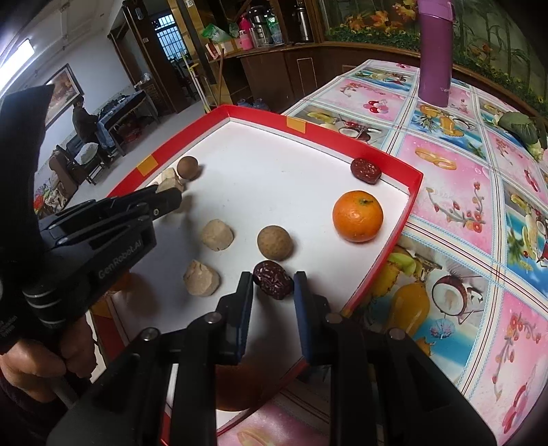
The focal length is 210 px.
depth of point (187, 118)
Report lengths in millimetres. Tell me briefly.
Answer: That's 2561 millimeters.
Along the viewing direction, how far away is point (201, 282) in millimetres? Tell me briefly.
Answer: Depth: 129 millimeters.
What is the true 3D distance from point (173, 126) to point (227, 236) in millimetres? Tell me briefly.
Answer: roughly 3112 millimeters
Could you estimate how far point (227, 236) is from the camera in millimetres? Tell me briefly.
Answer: Somewhere near 151 millimeters.
